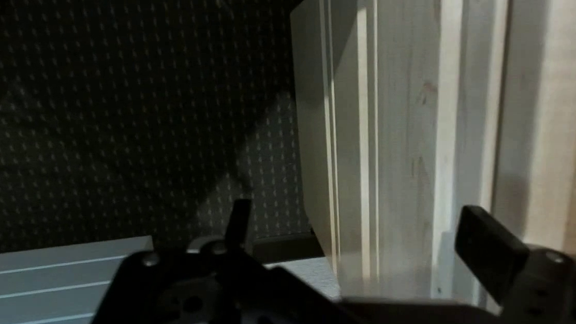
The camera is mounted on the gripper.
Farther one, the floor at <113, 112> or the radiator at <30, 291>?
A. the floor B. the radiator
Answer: A. the floor
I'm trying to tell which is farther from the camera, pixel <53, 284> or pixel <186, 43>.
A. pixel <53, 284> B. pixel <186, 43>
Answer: B. pixel <186, 43>
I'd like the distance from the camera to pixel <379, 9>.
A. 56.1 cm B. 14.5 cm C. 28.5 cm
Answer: C. 28.5 cm
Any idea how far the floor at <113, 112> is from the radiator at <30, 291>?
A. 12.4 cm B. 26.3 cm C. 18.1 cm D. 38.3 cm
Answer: D. 38.3 cm
